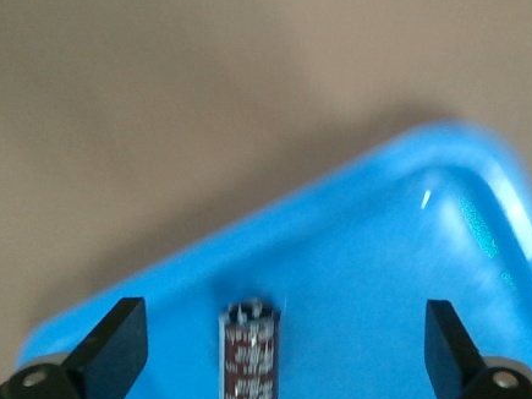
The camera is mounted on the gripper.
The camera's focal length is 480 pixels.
The side-to-side move that centers the gripper on the electrolytic capacitor is 2.0 cm left.
For the arm to point straight at the electrolytic capacitor, its up/down shift in the gripper's own frame is 4.1 cm down.
Along the gripper's pointing direction, the electrolytic capacitor lies ahead of the fingertips by 5.3 cm.
